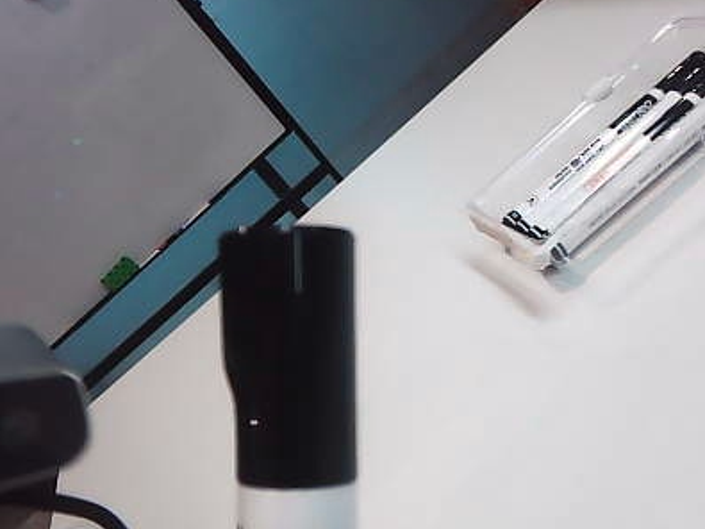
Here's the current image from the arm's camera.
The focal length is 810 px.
Point x=671, y=156 sits 0.4 metres from the camera.
The estimated depth of point x=147, y=68 from the camera is 2.2 metres.
The distance between the camera and point x=195, y=406 comes out to 0.6 metres.
For point x=63, y=15 versus point x=423, y=59, the deeper object is point x=423, y=59.
The camera is separated from point x=241, y=102 by 2.3 metres.
From the lens, point x=52, y=102 is about 2.2 metres away.
